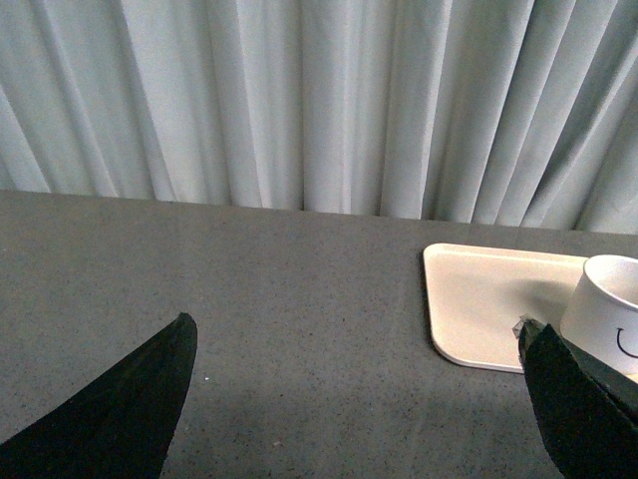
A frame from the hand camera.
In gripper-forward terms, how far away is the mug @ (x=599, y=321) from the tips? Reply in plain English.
Ignoring sideways offset, the mug @ (x=599, y=321) is ahead of the fingertips along the approach axis by 209mm.

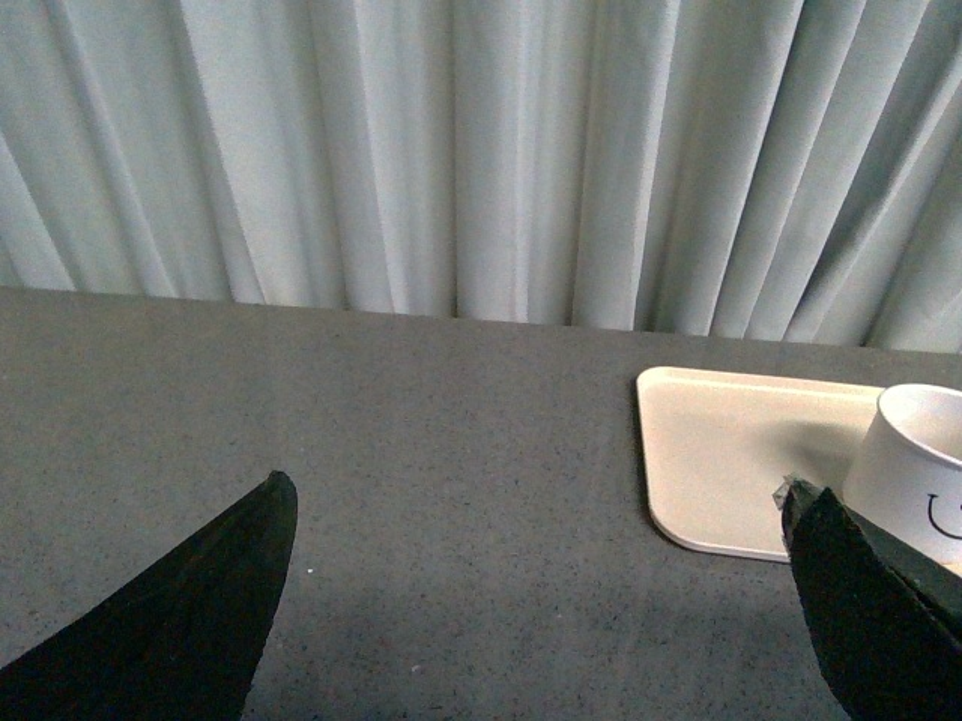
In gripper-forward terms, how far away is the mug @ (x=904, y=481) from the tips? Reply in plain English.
Ignoring sideways offset, the mug @ (x=904, y=481) is ahead of the fingertips along the approach axis by 208mm.

